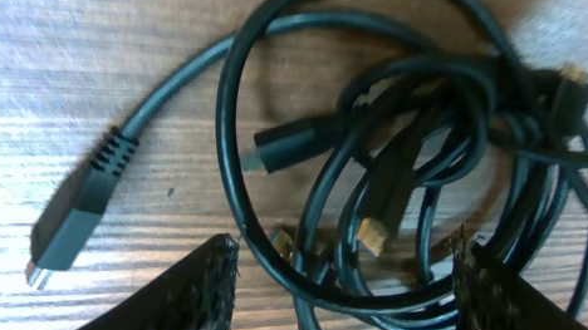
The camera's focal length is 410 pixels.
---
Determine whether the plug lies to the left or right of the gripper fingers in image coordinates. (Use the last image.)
Left.
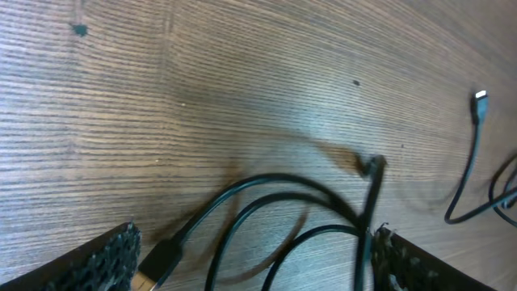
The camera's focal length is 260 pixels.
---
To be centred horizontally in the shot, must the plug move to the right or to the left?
Left.
